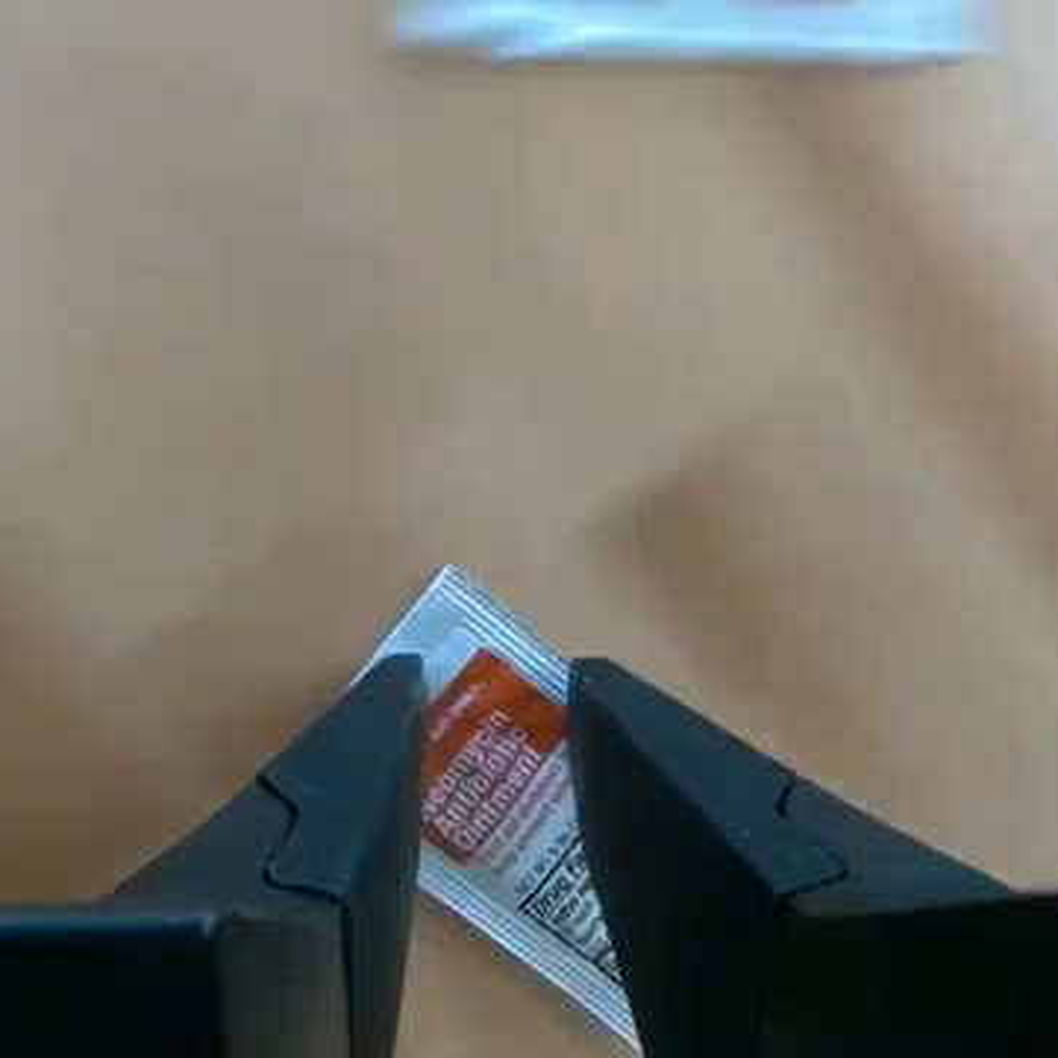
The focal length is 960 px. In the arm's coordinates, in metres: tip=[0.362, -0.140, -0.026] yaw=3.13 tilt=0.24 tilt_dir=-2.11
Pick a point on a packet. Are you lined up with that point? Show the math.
Packet: at (456, 601)
Where the gripper would land: (493, 694)
Offset right in the image: about -0.006 m
Offset up in the image: about 0.014 m
Image right, in the arm's axes = (cos(yaw), sin(yaw)) = (cos(3.13), sin(3.13)) = (-1.000, 0.012)
Image up, in the arm's axes = (-sin(yaw), cos(yaw)) = (-0.012, -1.000)
Move = offset right * image right + offset up * image up = -0.006 * (-1.000, 0.012) + 0.014 * (-0.012, -1.000) = (0.006, -0.014) m
Target = tip + move = (0.362, -0.140) + (0.006, -0.014) = (0.368, -0.154) m
Distance to move = sqrt(0.006^2 + (-0.014)^2) = 0.015 m
Lined up (within 0.02 m)? 0.015 < 0.02, so yes
